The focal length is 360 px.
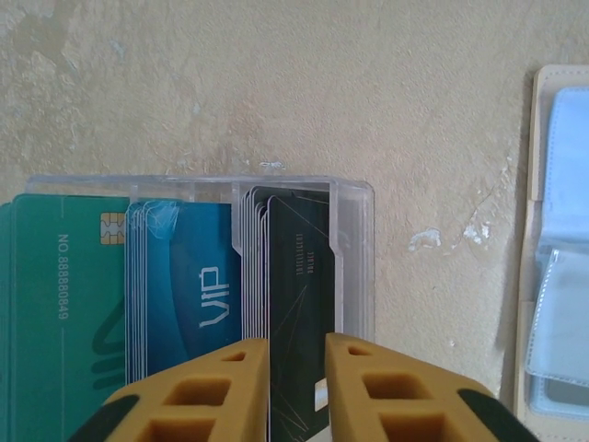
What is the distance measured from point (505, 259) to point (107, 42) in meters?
0.218

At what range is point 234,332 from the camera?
0.436 feet

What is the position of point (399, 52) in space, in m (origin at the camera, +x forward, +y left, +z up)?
(0.163, -0.050, 0.076)

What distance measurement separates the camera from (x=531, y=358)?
14.7 centimetres

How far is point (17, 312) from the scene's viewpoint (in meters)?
0.107

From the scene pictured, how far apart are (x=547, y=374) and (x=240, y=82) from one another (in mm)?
186

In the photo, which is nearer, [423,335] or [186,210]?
[186,210]

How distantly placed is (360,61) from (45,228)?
0.471 feet

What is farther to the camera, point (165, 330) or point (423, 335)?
point (423, 335)

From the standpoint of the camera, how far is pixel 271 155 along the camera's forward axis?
0.170 meters

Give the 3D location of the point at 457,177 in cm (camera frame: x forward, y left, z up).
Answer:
(16.0, -7.5, 1.9)

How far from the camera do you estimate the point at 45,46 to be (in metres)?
0.184

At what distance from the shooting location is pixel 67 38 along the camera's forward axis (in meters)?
0.182

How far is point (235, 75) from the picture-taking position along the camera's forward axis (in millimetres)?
172

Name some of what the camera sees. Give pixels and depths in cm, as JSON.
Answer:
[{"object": "glossy blue card", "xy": [198, 285], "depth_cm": 12.4}, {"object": "teal card", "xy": [64, 304], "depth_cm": 11.4}, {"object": "dark card", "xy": [294, 258], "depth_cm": 12.2}]

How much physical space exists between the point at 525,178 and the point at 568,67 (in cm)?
4.9

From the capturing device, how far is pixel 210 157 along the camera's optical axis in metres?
0.174

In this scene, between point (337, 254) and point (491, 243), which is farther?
point (491, 243)
